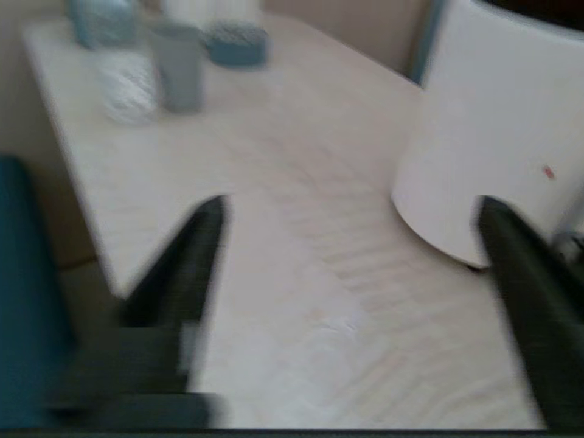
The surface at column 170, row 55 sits 61cm from the camera.
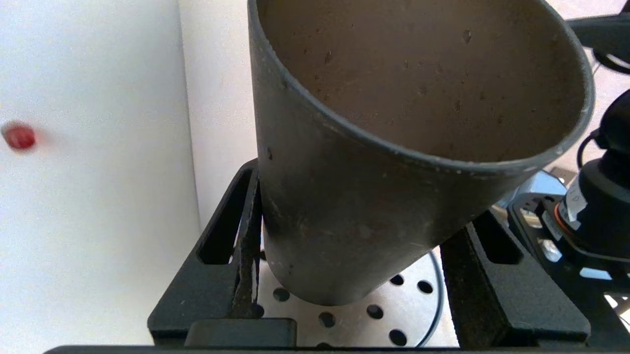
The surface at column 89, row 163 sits 10cm from the camera.
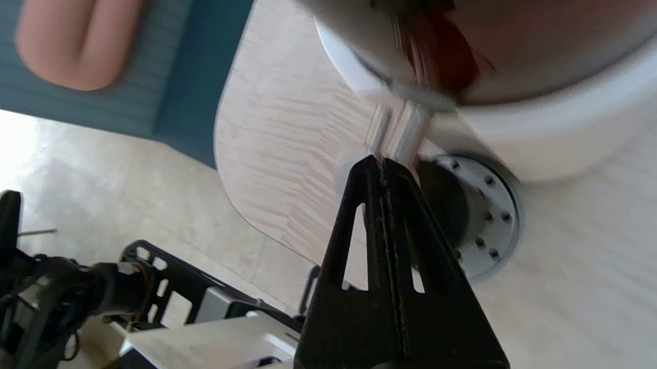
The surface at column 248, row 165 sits 56cm from the camera.
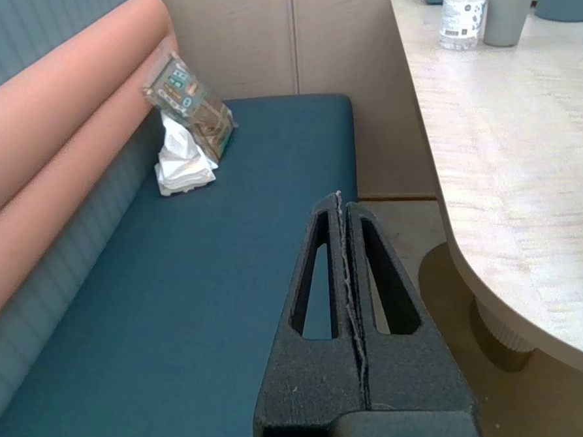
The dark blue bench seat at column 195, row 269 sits 86cm from the camera.
